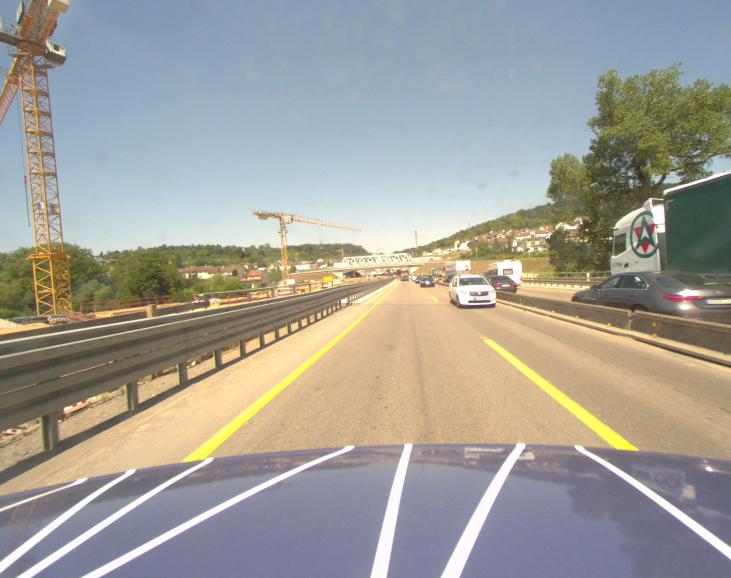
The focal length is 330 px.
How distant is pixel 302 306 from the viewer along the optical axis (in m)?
11.6

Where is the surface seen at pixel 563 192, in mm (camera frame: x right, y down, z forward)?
(25802, -12421, 39633)

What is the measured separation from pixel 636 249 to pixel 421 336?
8918 mm

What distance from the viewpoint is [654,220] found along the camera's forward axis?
32.2 feet

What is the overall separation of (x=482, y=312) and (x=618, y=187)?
1492 inches

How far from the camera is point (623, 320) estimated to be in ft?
21.5

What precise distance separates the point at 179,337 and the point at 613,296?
969 cm

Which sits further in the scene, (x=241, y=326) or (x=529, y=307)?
(x=529, y=307)

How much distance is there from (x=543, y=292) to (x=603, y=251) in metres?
22.9

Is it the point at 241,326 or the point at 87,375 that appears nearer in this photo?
the point at 87,375

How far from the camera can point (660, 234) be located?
963 cm

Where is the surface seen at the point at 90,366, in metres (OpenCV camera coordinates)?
(-3.00, 0.85, 4.18)

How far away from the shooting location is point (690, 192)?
328 inches

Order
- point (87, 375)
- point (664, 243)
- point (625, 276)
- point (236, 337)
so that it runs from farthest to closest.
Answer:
point (625, 276) → point (664, 243) → point (236, 337) → point (87, 375)

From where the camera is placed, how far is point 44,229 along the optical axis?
46.3 metres

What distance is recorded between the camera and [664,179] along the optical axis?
34075mm

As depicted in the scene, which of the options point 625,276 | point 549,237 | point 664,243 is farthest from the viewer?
point 549,237

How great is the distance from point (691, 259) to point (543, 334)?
5.23m

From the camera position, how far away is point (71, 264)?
48276mm

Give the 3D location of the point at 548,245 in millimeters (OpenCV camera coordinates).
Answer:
(27122, -6327, 45296)

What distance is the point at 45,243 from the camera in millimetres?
46331

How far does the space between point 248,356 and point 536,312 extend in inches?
372

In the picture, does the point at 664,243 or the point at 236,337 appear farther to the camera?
the point at 664,243
